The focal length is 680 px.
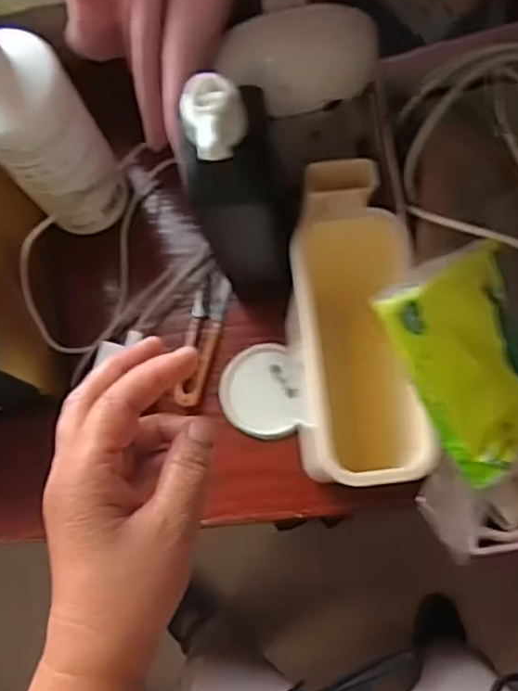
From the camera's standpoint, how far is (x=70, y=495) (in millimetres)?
272

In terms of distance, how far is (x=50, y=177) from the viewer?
47.7 centimetres

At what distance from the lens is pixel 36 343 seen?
51.4 centimetres

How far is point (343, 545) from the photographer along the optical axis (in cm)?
120.5

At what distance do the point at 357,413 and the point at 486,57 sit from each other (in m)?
0.226

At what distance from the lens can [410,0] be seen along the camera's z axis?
0.475m

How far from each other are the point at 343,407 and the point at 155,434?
194mm

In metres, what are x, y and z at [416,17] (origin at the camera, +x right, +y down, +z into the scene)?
(0.098, -0.199, 0.474)

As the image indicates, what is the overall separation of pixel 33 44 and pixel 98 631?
0.341m

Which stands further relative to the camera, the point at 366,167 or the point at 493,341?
the point at 366,167

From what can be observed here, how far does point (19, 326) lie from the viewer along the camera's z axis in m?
0.498

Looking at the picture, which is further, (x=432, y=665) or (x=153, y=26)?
(x=432, y=665)

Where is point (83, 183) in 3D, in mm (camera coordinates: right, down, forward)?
(-124, -109, 504)

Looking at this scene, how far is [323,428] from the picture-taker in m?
0.375

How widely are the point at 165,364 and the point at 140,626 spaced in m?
0.114

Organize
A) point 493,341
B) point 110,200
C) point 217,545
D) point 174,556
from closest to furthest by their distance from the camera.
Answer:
point 174,556 < point 493,341 < point 110,200 < point 217,545

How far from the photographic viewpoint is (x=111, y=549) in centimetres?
26.1

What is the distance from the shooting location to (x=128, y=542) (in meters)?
0.264

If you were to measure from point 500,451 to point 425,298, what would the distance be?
0.087 meters

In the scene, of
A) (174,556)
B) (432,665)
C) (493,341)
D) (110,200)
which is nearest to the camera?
(174,556)

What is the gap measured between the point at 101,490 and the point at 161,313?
0.304m

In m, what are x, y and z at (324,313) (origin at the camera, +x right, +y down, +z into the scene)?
(0.045, -0.019, 0.487)
